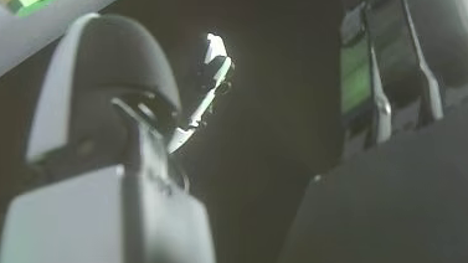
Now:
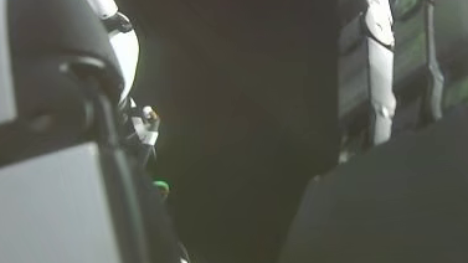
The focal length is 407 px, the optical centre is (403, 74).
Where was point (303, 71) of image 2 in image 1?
[316, 99]
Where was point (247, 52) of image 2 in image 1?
[264, 77]
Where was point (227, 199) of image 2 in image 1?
[229, 220]
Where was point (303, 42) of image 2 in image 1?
[318, 72]
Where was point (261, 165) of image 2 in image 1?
[265, 189]
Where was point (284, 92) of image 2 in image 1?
[296, 118]
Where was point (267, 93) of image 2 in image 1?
[279, 118]
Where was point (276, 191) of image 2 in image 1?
[277, 216]
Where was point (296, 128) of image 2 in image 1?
[303, 154]
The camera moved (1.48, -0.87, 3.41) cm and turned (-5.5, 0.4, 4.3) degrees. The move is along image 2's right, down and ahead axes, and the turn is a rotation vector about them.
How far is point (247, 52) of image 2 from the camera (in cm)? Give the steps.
Same point in image 1: (264, 77)
Lens distortion: small
Corrected for the turn = (264, 77) rotated by (5.5, -0.4, -4.3) degrees = (260, 48)
Disparity in x = 260 - 247 = 13 px
Pixels from centre = 260 - 403 = -143 px
Depth = (focal length * move right - pixels from centre * move ahead) / disparity = (407 * 1.48 - (-143) * 3.41) / 13 = (602.36 - (-487.63)) / 13 = 1089.99 / 13 = 83.8 cm
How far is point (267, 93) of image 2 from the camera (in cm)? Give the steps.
Same point in image 1: (279, 118)
Lens distortion: small
Corrected for the turn = (279, 118) rotated by (5.5, -0.4, -4.3) degrees = (279, 88)
Disparity in x = 279 - 267 = 12 px
Pixels from centre = 279 - 403 = -124 px
Depth = (focal length * move right - pixels from centre * move ahead) / disparity = (407 * 1.48 - (-124) * 3.41) / 12 = (602.36 - (-422.84)) / 12 = 1025.2 / 12 = 85.4 cm
